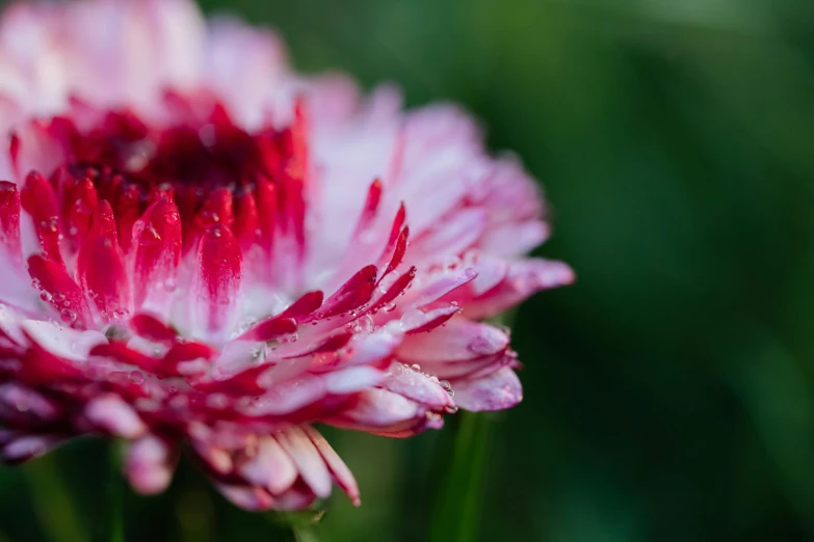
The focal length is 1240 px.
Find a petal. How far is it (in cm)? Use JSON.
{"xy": [104, 268], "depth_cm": 6.4}
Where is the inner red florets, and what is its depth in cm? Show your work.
Pixel: (181, 175)
Edges: (42, 171), (304, 182)
Size in the image = sqrt((304 - 42)^2 + (182 - 171)^2) = 262 px
Actual size ≈ 1.7 cm
Depth = focal length * actual size / size in the image = 1240 * 1.7 / 262 = 8.0 cm
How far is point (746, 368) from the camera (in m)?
0.095
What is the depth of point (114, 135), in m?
0.084
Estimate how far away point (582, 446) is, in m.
0.098
